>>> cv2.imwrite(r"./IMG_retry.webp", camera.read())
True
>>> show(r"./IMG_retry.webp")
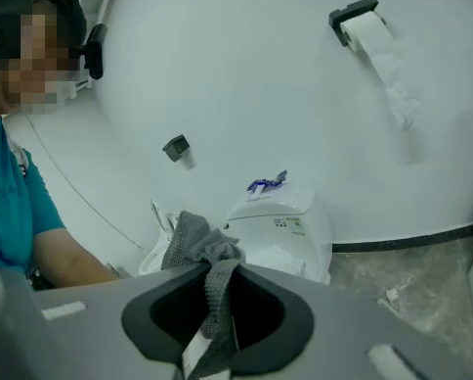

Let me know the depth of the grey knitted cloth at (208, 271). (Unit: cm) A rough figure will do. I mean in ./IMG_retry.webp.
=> The estimated depth of the grey knitted cloth at (208, 271) from the camera is 9 cm.
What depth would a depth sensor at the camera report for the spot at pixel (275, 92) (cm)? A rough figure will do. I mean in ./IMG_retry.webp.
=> Relative to the camera, the spot at pixel (275, 92) sits at a depth of 55 cm.
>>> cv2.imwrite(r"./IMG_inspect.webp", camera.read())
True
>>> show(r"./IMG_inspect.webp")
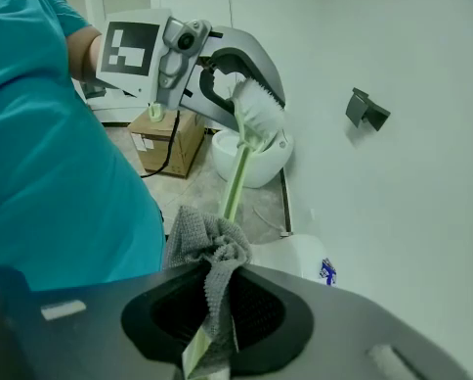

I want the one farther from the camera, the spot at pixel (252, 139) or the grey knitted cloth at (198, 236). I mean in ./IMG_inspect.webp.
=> Between the grey knitted cloth at (198, 236) and the spot at pixel (252, 139), the one that lies farther from the camera is the spot at pixel (252, 139).
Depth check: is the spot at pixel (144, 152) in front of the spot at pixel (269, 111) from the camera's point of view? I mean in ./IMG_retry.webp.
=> No
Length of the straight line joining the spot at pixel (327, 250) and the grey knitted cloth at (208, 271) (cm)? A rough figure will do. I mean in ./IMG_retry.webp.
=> Straight-line distance, the spot at pixel (327, 250) to the grey knitted cloth at (208, 271): 57 cm.
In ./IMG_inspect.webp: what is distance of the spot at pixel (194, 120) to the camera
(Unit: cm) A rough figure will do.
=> The distance from the camera to the spot at pixel (194, 120) is 134 cm.
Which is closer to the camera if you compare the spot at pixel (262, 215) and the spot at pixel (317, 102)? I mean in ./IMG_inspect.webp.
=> Between the spot at pixel (317, 102) and the spot at pixel (262, 215), the nearer to the camera turns out to be the spot at pixel (317, 102).
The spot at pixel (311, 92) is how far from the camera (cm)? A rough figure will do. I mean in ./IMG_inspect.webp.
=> The spot at pixel (311, 92) is at a depth of 101 cm.
